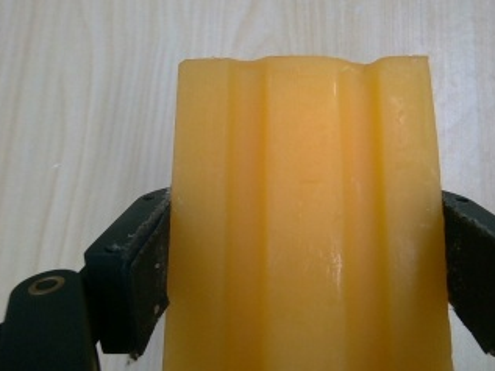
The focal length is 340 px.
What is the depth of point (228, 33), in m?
0.23
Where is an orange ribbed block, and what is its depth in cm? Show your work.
Pixel: (308, 287)
Endpoints: (172, 215), (441, 215)
Apparent size = 441 - 172 = 269 px
True size ~ 6.4 cm
Distance = focal length * true size / apparent size = 340 * 6.4 / 269 = 8.1 cm
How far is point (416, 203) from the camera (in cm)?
8.0
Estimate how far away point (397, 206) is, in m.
0.08
